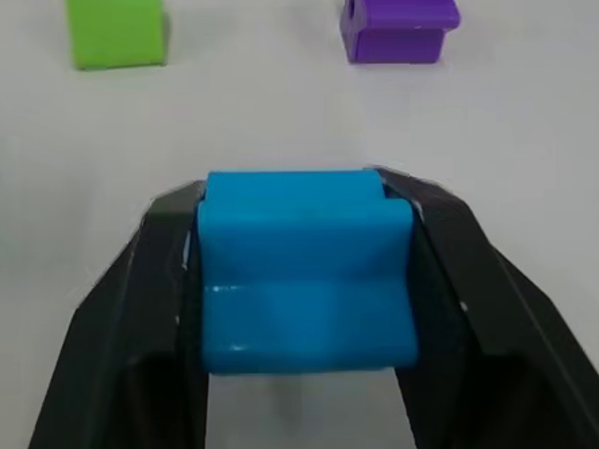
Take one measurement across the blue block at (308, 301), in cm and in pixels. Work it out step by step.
Physical span ≈ 2.8 cm
Edge pixels: (305, 172), (311, 372)
Span in the image = √((311 - 305)² + (372 - 172)²) = 200 px
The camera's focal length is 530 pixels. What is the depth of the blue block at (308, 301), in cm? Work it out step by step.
Depth = focal length × physical span / span in the image = 530 × 2.8 / 200 = 7.4 cm
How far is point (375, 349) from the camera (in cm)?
7.0
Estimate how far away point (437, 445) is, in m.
0.064
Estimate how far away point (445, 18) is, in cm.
17.7
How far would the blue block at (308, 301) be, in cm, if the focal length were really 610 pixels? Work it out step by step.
Depth = focal length × physical span / span in the image = 610 × 2.8 / 200 = 8.5 cm
